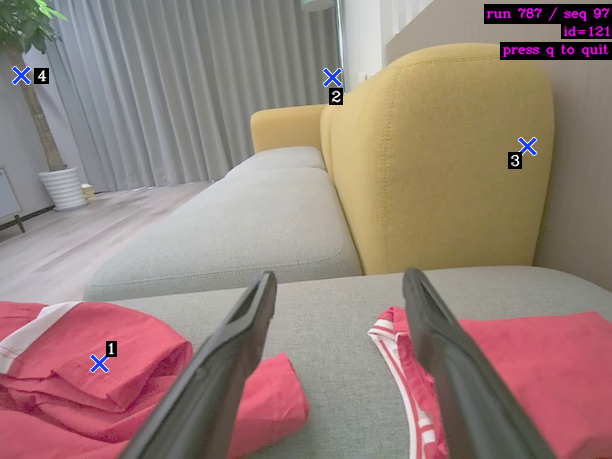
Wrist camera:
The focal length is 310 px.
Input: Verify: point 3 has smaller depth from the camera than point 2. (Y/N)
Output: Y.
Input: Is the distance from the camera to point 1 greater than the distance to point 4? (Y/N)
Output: N.
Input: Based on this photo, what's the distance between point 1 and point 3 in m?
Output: 0.60 metres.
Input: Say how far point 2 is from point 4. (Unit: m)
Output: 2.82 metres.
